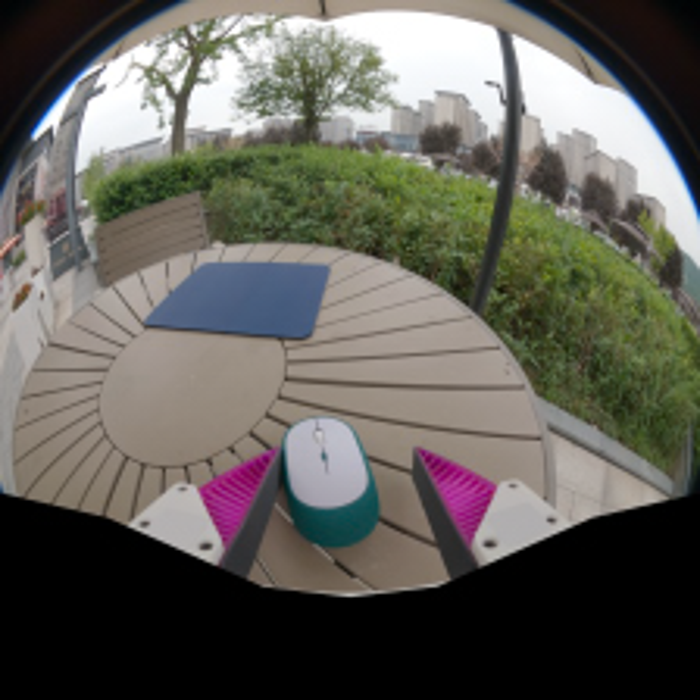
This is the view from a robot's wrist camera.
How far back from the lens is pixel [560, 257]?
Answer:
1.105 m
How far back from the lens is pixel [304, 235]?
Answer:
1.972 m
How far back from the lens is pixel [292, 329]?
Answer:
0.318 m
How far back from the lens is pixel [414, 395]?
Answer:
0.258 m
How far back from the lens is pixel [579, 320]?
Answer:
1.101 m
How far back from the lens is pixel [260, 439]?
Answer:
0.210 m
